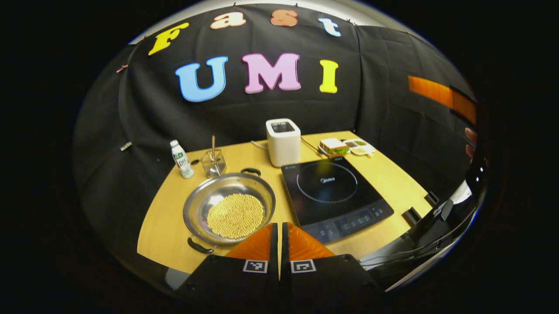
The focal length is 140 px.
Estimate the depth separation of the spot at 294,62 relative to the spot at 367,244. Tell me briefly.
43.8 cm behind.

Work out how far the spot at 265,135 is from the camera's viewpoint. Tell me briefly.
96.0 cm from the camera.

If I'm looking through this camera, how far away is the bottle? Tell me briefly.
Roughly 52.5 cm from the viewpoint.

